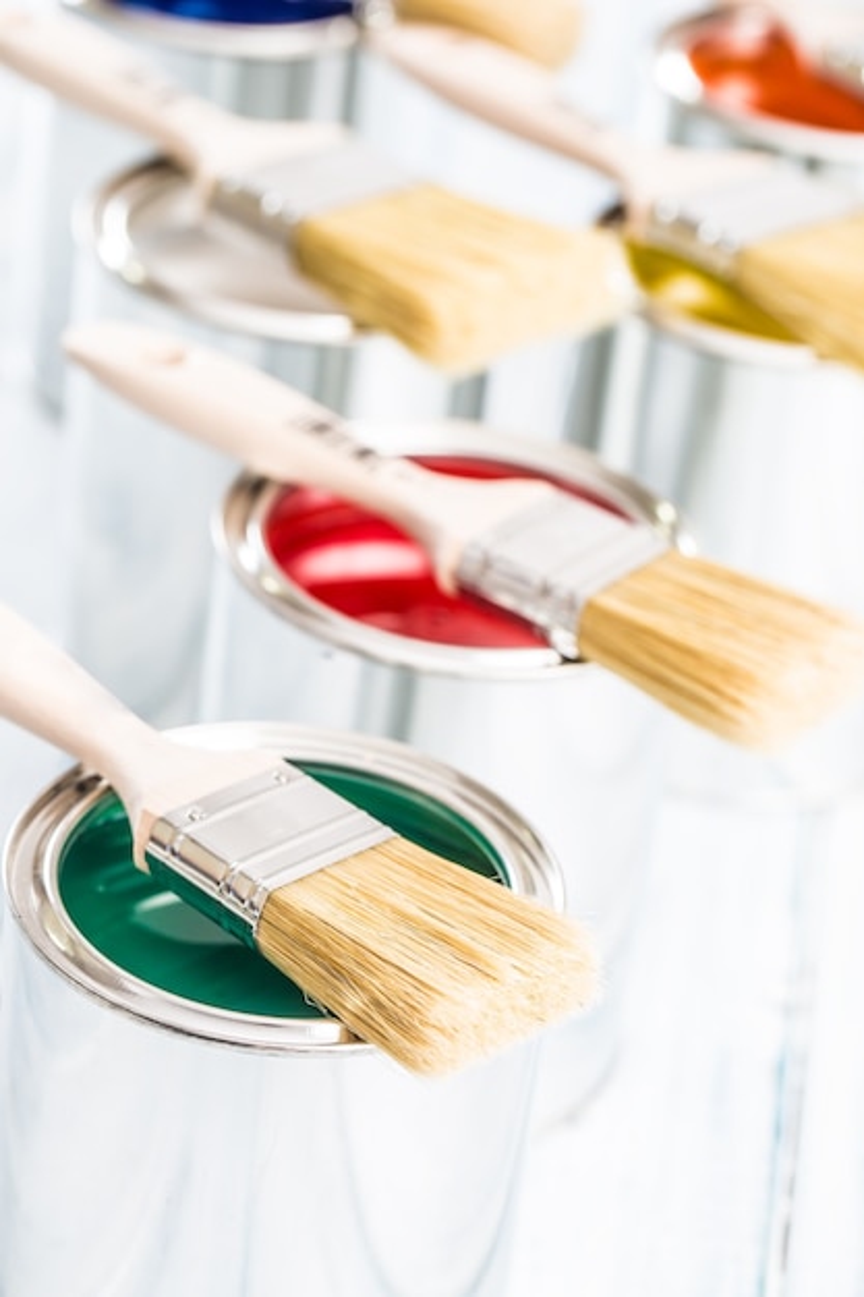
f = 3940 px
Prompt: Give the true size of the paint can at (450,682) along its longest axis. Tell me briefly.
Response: About 133 millimetres, I think.

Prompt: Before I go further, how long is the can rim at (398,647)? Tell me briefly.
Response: Roughly 104 millimetres at its longest.

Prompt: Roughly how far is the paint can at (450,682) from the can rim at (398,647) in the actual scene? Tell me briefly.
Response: Roughly 14 millimetres.

